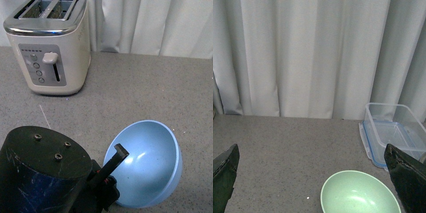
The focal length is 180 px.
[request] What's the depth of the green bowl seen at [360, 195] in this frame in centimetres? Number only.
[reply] 36.4
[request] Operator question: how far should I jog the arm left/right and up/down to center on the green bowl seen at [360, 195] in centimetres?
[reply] right 13.0 and down 26.8
